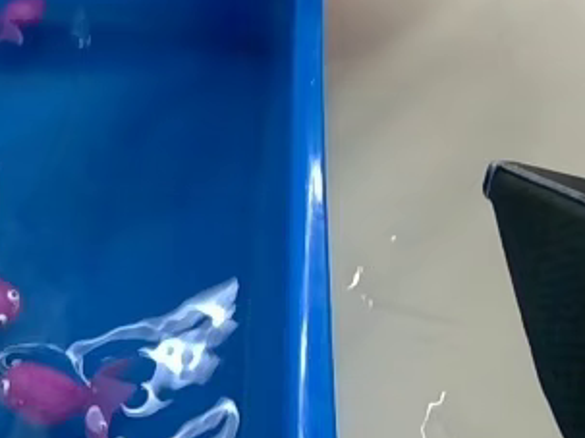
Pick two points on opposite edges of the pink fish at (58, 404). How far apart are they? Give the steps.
Actual size: about 3.3 cm
Opposite edges: (7, 405), (124, 403)
Size in pixels = sqrt((124 - 7)^2 + (405 - 403)^2) = 117 px
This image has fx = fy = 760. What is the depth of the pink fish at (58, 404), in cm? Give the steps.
Depth = focal length * actual size / size in pixels = 760 * 3.3 / 117 = 21.4 cm
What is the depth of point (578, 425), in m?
0.08
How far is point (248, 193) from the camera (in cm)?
28.0
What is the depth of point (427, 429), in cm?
23.0
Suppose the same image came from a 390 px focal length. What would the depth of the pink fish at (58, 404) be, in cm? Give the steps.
Depth = focal length * actual size / size in pixels = 390 * 3.3 / 117 = 11.0 cm
